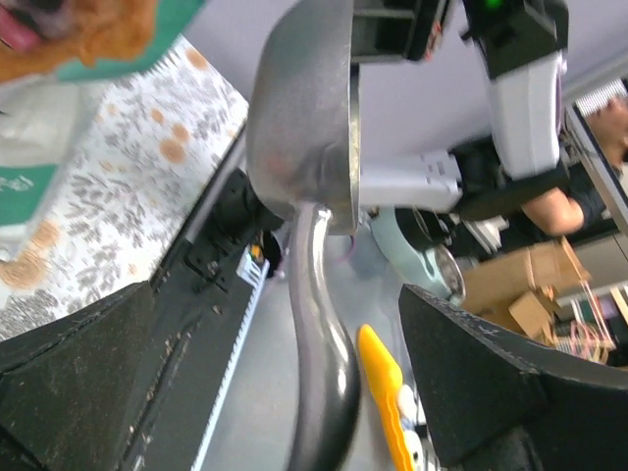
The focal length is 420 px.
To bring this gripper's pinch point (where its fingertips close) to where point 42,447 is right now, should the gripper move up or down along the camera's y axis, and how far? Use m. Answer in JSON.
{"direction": "down", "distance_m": 0.021}

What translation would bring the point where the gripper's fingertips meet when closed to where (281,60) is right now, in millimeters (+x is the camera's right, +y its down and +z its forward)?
(2, -85, 7)

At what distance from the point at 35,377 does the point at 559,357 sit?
10.4 cm

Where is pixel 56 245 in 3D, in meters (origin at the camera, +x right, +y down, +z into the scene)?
(-0.258, 0.010, 0.400)

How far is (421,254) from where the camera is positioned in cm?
89.5

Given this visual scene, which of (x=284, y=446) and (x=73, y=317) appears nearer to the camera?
(x=73, y=317)

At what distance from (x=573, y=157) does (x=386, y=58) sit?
32.07 inches

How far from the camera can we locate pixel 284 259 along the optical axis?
64.8 centimetres

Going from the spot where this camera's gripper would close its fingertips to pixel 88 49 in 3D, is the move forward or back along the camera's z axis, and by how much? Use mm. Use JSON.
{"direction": "forward", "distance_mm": 74}

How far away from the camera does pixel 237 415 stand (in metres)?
0.478

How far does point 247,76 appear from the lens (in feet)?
2.509

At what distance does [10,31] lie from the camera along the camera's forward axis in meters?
0.215

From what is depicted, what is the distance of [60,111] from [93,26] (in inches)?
2.44

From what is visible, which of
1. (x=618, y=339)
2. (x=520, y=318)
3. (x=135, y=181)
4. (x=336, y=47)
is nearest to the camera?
(x=336, y=47)

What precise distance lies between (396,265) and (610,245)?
3474 mm

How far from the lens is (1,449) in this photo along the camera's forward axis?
66 mm

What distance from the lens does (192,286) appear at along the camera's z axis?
502 millimetres

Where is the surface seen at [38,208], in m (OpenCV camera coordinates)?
(-0.227, -0.022, 0.329)

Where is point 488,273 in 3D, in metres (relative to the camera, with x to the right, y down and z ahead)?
(1.213, 0.266, 3.055)

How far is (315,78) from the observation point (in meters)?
0.145

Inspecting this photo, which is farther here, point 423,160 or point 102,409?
point 423,160

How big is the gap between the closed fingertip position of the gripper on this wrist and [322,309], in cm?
3.1

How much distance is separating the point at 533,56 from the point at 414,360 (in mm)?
294

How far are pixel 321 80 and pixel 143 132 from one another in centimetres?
46.9

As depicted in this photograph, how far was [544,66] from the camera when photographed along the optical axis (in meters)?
0.352

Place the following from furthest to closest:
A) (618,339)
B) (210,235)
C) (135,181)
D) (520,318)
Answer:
(618,339), (520,318), (210,235), (135,181)
